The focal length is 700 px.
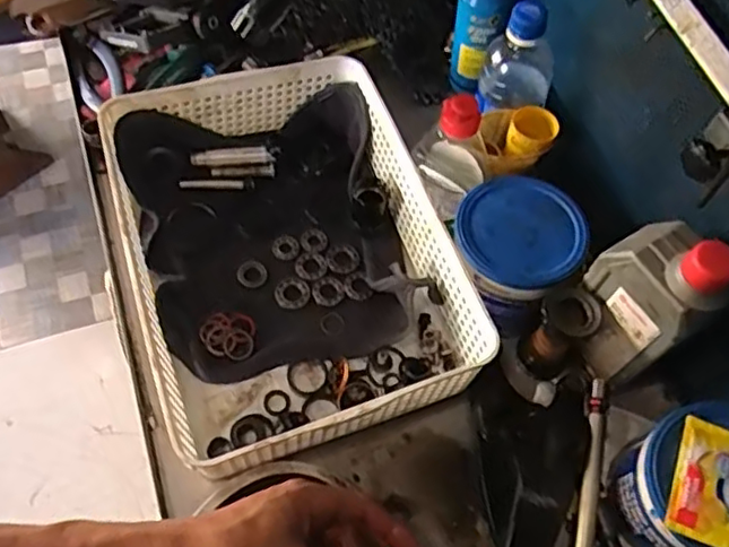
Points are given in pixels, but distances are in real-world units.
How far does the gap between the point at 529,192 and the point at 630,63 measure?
0.400 ft

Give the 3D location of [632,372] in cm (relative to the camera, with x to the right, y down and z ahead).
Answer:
(20.4, 7.5, 53.8)

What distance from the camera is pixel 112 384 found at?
1.410 metres

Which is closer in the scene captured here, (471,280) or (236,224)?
(471,280)

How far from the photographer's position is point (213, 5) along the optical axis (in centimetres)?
68.9

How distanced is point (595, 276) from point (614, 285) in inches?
0.62

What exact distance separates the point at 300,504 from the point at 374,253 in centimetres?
26.0

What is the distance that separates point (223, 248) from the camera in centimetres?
61.7

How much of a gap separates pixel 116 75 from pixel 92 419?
34.71 inches

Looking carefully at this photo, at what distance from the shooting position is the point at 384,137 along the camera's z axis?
2.105ft

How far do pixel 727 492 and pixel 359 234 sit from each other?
345 millimetres

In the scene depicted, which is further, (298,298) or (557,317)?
(298,298)

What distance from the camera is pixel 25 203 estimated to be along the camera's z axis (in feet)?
5.386

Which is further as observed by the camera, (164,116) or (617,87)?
(164,116)

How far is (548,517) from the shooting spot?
0.517 m

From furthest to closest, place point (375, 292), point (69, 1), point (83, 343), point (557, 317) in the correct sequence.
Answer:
point (83, 343)
point (69, 1)
point (375, 292)
point (557, 317)

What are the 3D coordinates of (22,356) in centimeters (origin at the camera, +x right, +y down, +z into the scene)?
(-71.2, 17.3, 143.3)

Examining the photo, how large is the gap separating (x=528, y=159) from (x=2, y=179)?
4.661ft

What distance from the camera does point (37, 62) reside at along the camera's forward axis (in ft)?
5.928

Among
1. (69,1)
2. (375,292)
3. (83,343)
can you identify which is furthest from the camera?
(83,343)

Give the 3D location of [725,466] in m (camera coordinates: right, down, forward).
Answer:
(0.239, 0.127, 0.470)

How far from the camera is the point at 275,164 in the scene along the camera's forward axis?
2.164 ft

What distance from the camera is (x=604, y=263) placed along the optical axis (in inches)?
19.92
